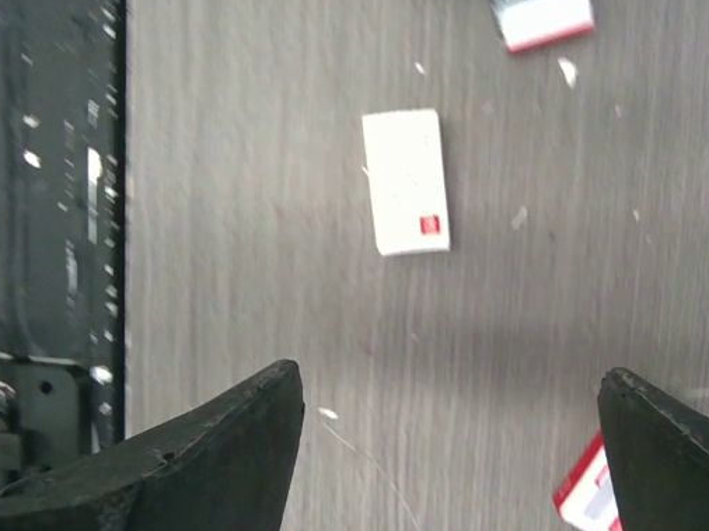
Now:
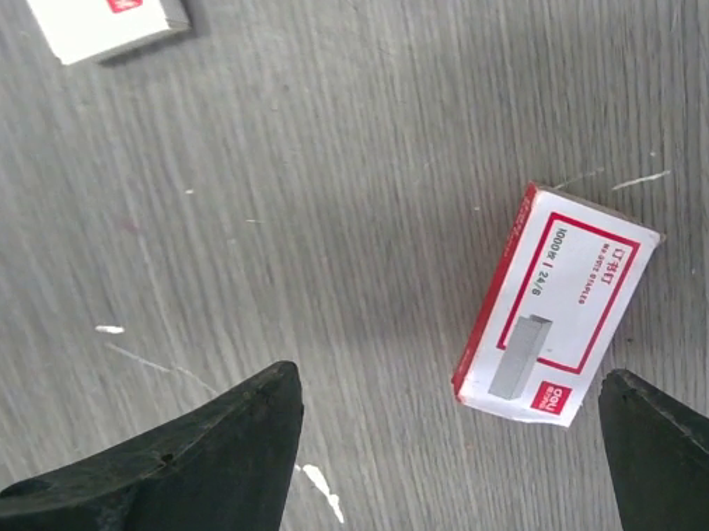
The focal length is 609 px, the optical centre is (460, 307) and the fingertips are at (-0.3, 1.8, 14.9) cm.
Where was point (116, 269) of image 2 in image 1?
[348, 375]
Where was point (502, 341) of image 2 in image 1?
[598, 480]
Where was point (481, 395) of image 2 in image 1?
[577, 514]
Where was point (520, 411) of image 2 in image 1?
[600, 530]
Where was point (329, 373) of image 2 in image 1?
[467, 477]
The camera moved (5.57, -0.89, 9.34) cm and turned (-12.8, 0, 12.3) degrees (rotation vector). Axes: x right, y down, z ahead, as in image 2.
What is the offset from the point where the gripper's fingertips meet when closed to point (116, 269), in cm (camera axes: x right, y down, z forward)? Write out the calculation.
In image 1: (348, 375)
Lens distortion: small
Without the rotation = (348, 375) rotated by (12.8, 0, -12.3) degrees = (351, 262)
Parallax in x = 351 - 116 = 235 px
Pixels from centre = 351 - 460 = -109 px
Depth = (focal length × move right - pixels from centre × move ahead) / parallax = (609 × 5.57 - (-109) × 9.34) / 235 = (3392.13 - (-1018.06)) / 235 = 4410.19 / 235 = 18.8 cm
Right of the camera = (x - centre x) × depth / focal length = (116 - 460) × 18.8 / 609 = -10.6 cm
Down from the camera = (y - centre y) × depth / focal length = (269 - 307) × 18.8 / 609 = -1.2 cm
From the fingertips = (right, down, depth) - fingertips = (-10.6, -1.2, 18.8) - (-0.3, 1.8, 14.9) = (-10.3, -3.0, 3.9) cm
Between the fingers? no
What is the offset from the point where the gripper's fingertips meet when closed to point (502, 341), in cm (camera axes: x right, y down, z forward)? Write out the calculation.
In image 1: (598, 480)
Lens distortion: small
Without the rotation = (598, 480) rotated by (12.8, 0, -12.3) degrees = (612, 309)
Parallax in x = 612 - 502 = 110 px
Pixels from centre = 612 - 460 = 152 px
Depth = (focal length × move right - pixels from centre × move ahead) / parallax = (609 × 5.57 - 152 × 9.34) / 110 = (3392.13 - 1419.68) / 110 = 1972.45 / 110 = 17.9 cm
Right of the camera = (x - centre x) × depth / focal length = (502 - 460) × 17.9 / 609 = 1.2 cm
Down from the camera = (y - centre y) × depth / focal length = (341 - 307) × 17.9 / 609 = 1.0 cm
From the fingertips = (right, down, depth) - fingertips = (1.2, 1.0, 17.9) - (-0.3, 1.8, 14.9) = (1.5, -0.8, 3.0) cm
Between the fingers? no
